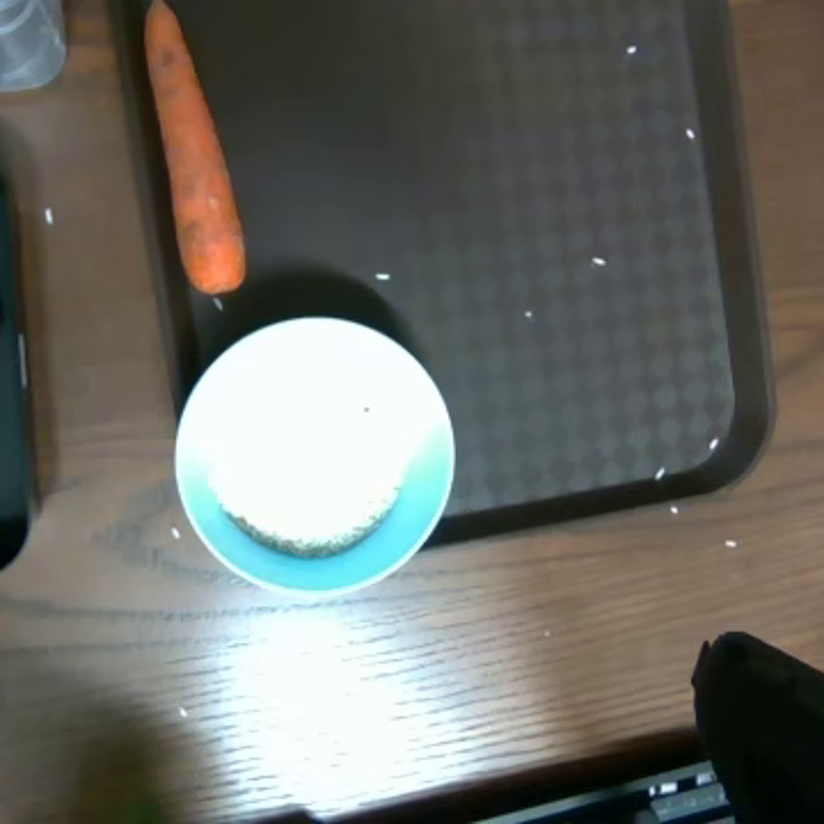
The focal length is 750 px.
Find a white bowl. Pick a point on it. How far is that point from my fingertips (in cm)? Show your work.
Where the fingertips would meet: at (339, 676), depth ≈ 9.5 cm
White bowl: at (319, 378), depth ≈ 34.9 cm
Forward = object depth − fingertip depth = 34.9 − 9.5 = 25.4 cm
Right of the fingertips ≈ -1.2 cm
Down from the fingertips ≈ -5.0 cm
Straight-line distance = √(forward² + right² + down²) = √(25.4² + (-1.2)² + (-5.0)²) = 25.9 cm
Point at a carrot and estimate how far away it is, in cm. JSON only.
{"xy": [207, 214], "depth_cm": 32.9}
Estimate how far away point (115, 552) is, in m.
0.36
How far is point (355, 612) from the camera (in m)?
0.38
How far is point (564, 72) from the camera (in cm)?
37.4
